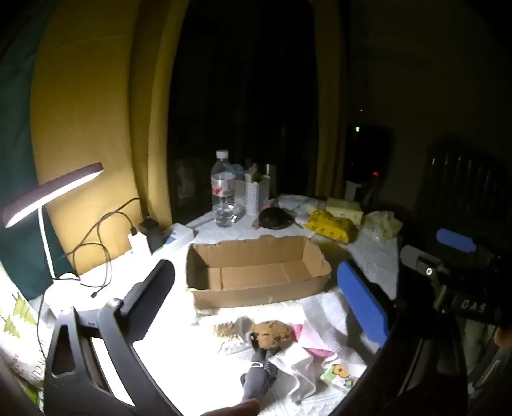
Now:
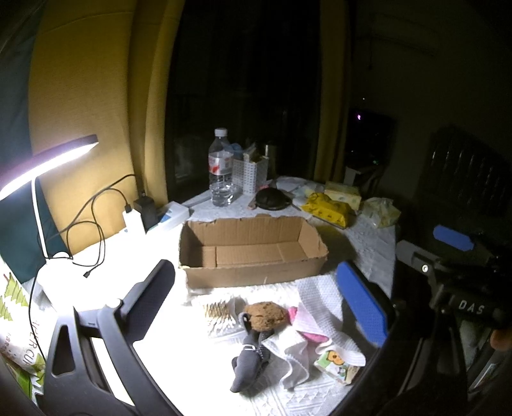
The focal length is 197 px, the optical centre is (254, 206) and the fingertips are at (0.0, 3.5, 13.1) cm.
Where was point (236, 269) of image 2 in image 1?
[241, 290]
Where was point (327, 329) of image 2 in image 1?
[332, 344]
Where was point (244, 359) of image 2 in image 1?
[252, 376]
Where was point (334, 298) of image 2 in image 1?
[338, 315]
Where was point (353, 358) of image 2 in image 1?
[358, 370]
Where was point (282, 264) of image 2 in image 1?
[286, 284]
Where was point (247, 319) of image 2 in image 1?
[254, 337]
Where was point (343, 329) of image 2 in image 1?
[348, 344]
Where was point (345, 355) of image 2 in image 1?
[350, 368]
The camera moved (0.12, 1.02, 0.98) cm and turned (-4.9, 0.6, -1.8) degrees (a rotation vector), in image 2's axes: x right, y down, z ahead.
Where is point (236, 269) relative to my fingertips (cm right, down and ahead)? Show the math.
In image 1: (241, 290)
Lens distortion: small
With the camera's turn undone = (241, 290) rotated by (4.9, -0.6, 1.8) degrees = (237, 270)
Shift in x = 237 - 236 = 1 px, too small to triangulate
Depth ~ 29.3 cm
Right of the camera ~ -2.9 cm
Down from the camera ~ 9.7 cm
Offset = (right, down, depth) - fingertips = (-2.9, 9.7, 29.3) - (0.0, 3.5, 13.1) = (-2.9, 6.2, 16.2) cm
Between the fingers? no
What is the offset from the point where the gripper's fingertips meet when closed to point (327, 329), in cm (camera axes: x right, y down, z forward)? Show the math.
In image 1: (332, 344)
Lens distortion: too large to triangulate
Depth ~ 21.4 cm
Right of the camera ~ 9.8 cm
Down from the camera ~ 16.6 cm
Offset = (right, down, depth) - fingertips = (9.8, 16.6, 21.4) - (0.0, 3.5, 13.1) = (9.8, 13.1, 8.3) cm
Between the fingers? no
